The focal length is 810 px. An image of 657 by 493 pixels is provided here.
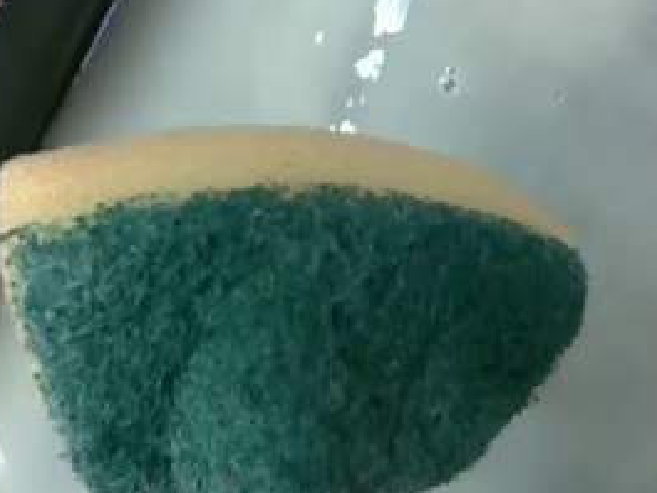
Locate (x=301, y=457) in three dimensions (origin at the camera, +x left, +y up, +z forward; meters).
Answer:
(0.003, -0.020, 0.074)

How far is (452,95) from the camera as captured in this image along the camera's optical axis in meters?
0.178

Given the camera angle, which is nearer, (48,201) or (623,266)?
(48,201)

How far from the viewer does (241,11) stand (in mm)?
174

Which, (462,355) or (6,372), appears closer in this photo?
(462,355)

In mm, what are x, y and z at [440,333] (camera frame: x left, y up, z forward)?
(-10, -8, 77)

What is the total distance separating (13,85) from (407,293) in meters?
0.110

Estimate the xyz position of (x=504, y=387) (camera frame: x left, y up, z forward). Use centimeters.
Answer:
(-1.8, -1.4, 8.3)

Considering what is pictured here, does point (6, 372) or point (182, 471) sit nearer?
point (182, 471)

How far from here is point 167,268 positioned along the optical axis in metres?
0.068

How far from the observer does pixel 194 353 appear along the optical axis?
0.072 metres

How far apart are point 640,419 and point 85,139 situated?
14.3cm

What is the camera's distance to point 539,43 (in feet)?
0.578

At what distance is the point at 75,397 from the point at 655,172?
0.148m

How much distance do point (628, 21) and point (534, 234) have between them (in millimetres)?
119

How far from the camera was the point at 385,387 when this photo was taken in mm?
77

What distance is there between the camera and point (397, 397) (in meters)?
0.079

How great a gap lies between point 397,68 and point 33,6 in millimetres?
76

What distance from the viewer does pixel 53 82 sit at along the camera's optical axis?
0.169 m

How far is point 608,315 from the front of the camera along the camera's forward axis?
0.186 m

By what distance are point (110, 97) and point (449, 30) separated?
0.247ft
